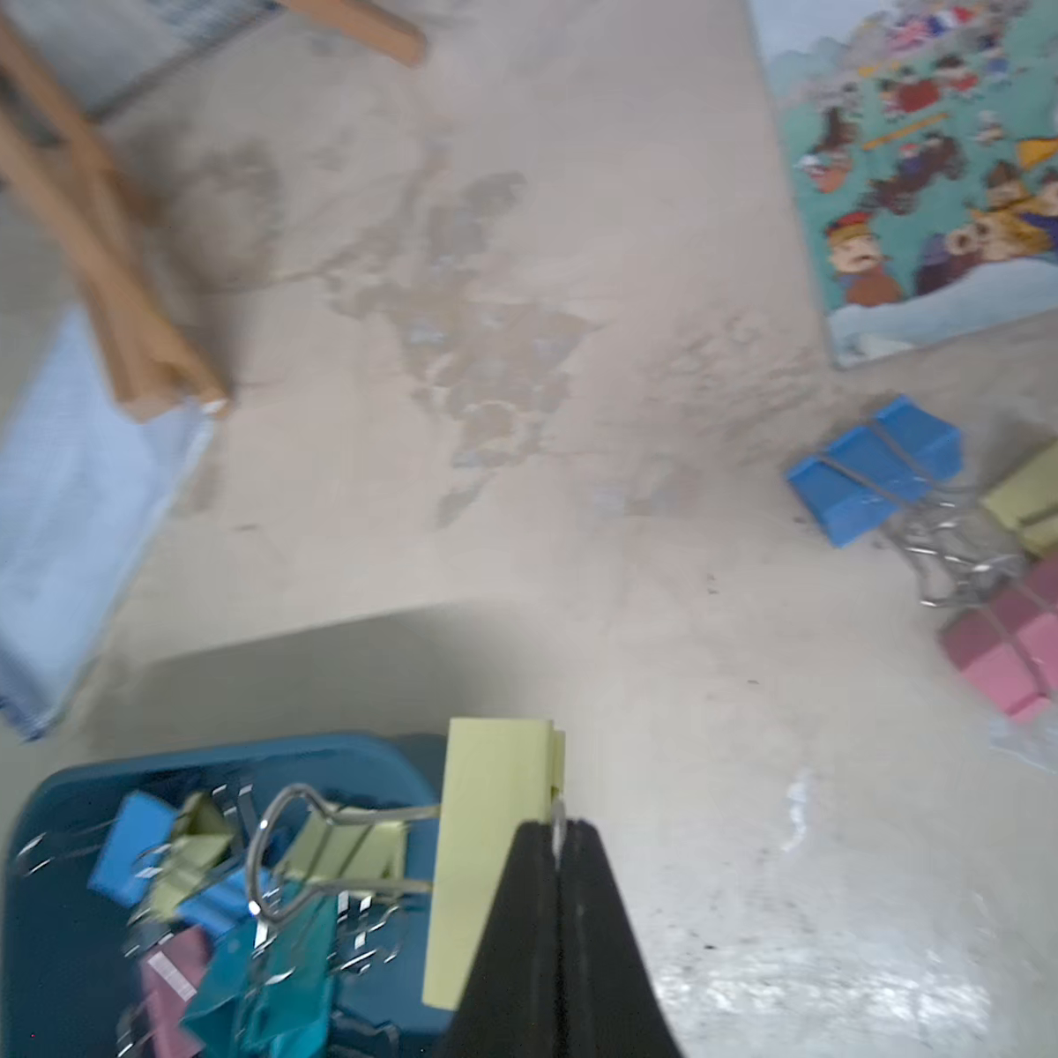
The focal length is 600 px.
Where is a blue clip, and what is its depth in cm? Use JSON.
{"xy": [845, 504], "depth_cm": 21.4}
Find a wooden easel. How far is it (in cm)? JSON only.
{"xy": [128, 317], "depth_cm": 29.5}
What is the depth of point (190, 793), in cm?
31.5
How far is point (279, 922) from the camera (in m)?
0.265
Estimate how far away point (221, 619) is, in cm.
33.9
